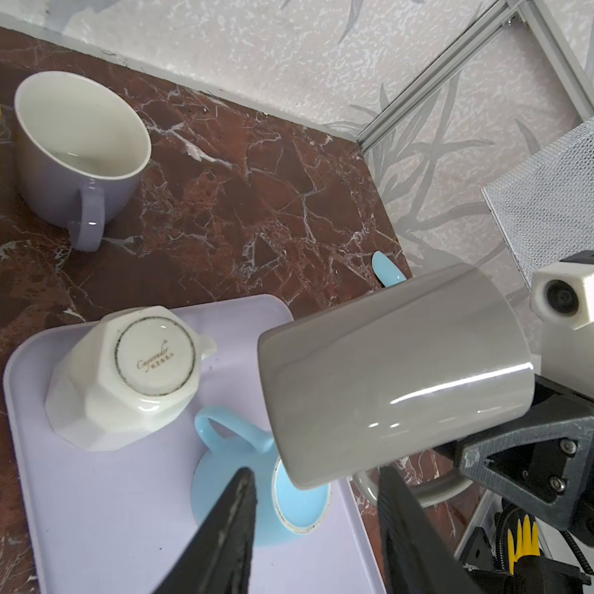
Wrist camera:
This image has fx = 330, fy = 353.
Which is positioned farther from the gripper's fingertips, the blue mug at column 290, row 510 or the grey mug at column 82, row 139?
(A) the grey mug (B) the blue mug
A
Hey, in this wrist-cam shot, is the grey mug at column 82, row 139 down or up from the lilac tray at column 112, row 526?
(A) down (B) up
B
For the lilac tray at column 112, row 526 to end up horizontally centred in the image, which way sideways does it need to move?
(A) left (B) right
B
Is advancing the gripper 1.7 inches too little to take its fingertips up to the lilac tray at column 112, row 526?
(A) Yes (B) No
A
